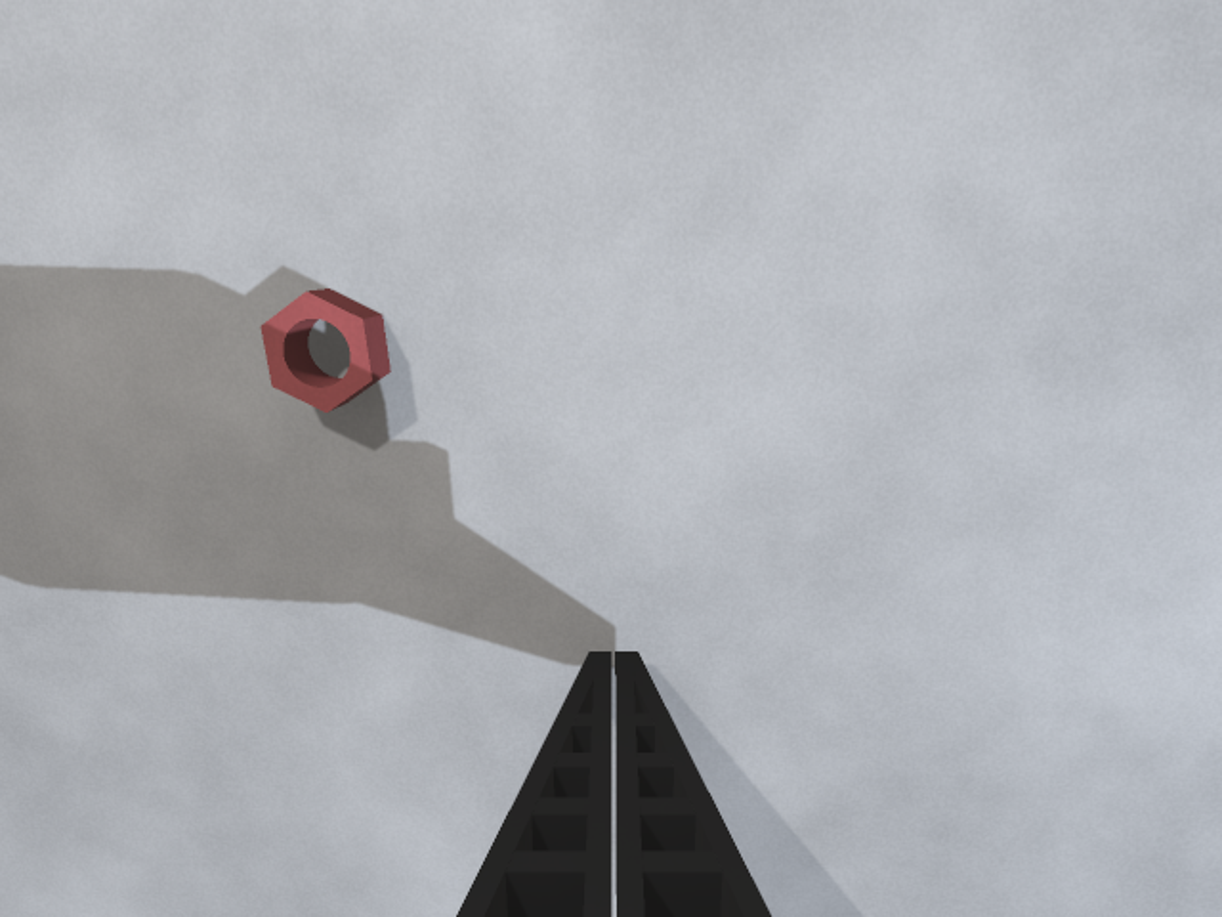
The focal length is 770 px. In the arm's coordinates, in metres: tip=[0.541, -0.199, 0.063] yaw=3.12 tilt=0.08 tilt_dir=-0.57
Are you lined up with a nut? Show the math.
Nut: pixel (298, 360)
Spot straight below the gripper: (615, 656)
Gap right in the image ≈ -0.060 m
Gap up in the image ≈ 0.064 m
Image right, in the arm's axes = (cos(yaw), sin(yaw)) = (cos(3.12), sin(3.12)) = (-1.000, 0.022)
Image up, in the arm's axes = (-sin(yaw), cos(yaw)) = (-0.022, -1.000)
Move = gap right × image right + gap up × image up = -0.060 × (-1.000, 0.022) + 0.064 × (-0.022, -1.000) = (0.059, -0.065) m
Target = tip + move = (0.541, -0.199) + (0.059, -0.065) = (0.600, -0.264) m
Length of the move = √(0.059² + (-0.065)²) = 0.088 m
Lined up (within 0.02 m)? 0.088 ≥ 0.02, so no
